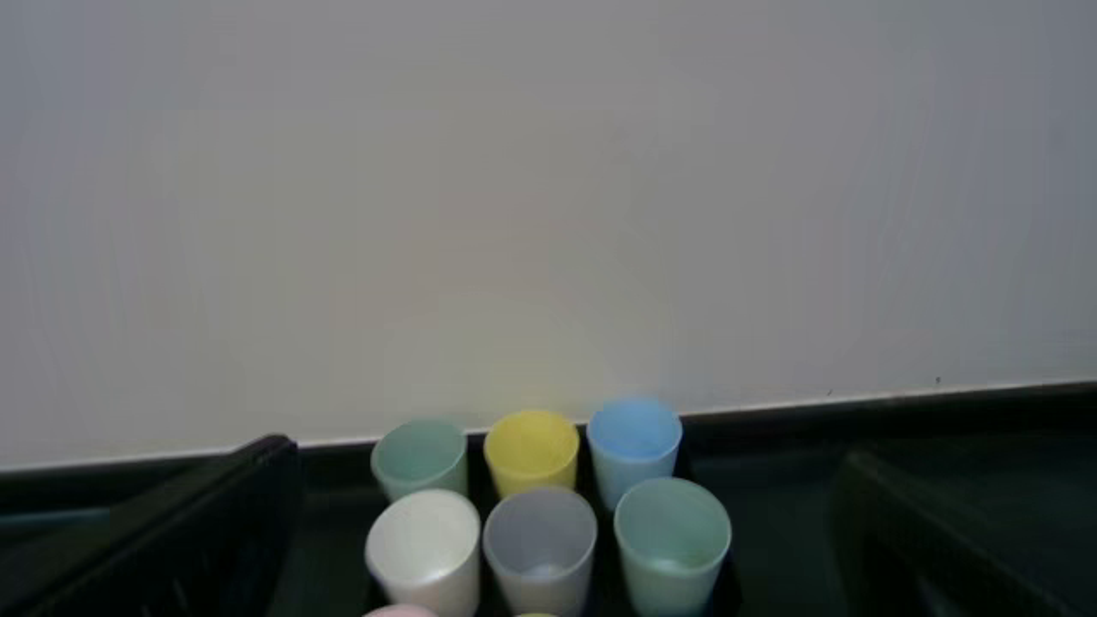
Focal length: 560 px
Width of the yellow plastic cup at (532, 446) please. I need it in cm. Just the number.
7.7
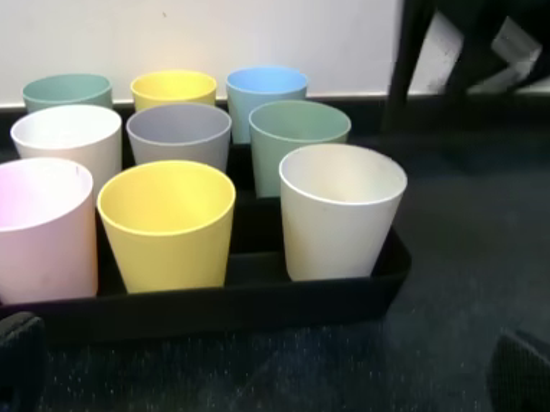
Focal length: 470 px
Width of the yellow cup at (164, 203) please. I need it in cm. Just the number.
6.8
